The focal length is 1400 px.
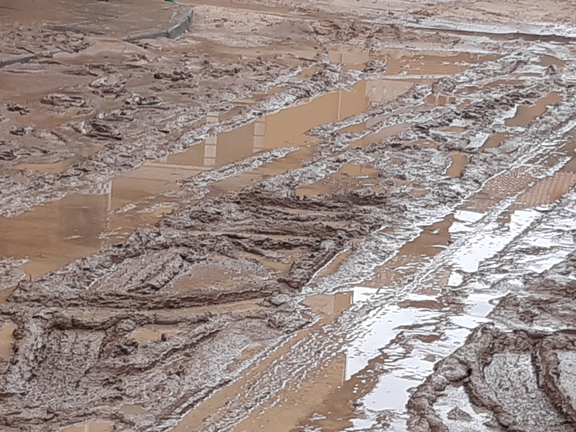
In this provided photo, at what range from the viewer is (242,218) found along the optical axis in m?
6.26

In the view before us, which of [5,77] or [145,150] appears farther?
[5,77]

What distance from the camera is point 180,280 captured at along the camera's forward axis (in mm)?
5368

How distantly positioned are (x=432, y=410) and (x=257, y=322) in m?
0.91

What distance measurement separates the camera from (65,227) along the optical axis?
19.7 feet

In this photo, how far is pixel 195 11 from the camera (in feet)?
42.0

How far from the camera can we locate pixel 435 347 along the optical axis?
479 centimetres

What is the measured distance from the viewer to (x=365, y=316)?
200 inches

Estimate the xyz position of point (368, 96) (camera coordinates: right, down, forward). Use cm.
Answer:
(54, -81, 948)

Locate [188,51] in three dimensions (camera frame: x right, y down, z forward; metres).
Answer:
(-0.75, -1.26, 10.70)

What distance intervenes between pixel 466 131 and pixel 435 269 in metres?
2.95

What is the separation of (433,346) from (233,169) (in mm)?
2576

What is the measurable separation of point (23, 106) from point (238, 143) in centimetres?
137

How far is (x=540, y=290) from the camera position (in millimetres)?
5453

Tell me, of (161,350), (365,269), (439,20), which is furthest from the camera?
(439,20)

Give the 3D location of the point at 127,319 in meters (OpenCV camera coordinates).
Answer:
(-0.55, 0.36, 4.90)

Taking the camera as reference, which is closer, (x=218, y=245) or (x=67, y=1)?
(x=218, y=245)

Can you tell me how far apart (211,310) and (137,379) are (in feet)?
2.43

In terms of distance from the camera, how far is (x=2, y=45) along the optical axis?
9971 mm

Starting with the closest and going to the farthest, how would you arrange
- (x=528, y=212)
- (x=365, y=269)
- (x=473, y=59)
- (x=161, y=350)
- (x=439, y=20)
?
(x=161, y=350)
(x=365, y=269)
(x=528, y=212)
(x=473, y=59)
(x=439, y=20)

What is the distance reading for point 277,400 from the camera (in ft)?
14.1

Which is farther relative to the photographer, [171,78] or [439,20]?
[439,20]

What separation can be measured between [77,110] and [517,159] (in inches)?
102
